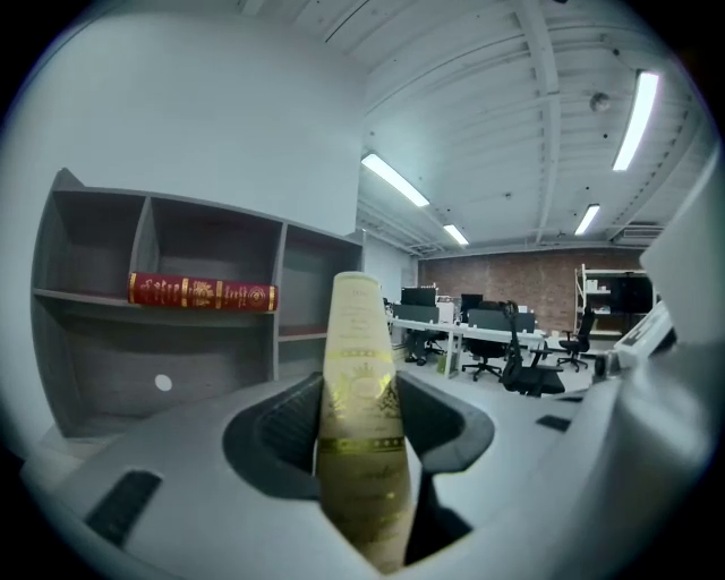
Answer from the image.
Q: Taking 600 cm as the threshold, is the spot at <467, 216> beyond it from the camera?
[A] No
[B] Yes
A: A
Q: i need the depth for the spot at <342, 392>
[A] 13 cm
[B] 8 cm
A: B
Q: The spot at <502, 317> is less than 400 cm from camera, true?
[A] Yes
[B] No
A: A
Q: Does the spot at <267, 280> sit beyond the 90 cm mark from the camera?
[A] No
[B] Yes
A: A
Q: Tell me the distance from the viewpoint to the spot at <501, 186>.
[A] 191 cm
[B] 605 cm
[C] 107 cm
[D] 340 cm
A: A
Q: The spot at <489, 341> further away than the spot at <415, 135>?
[A] No
[B] Yes
A: B
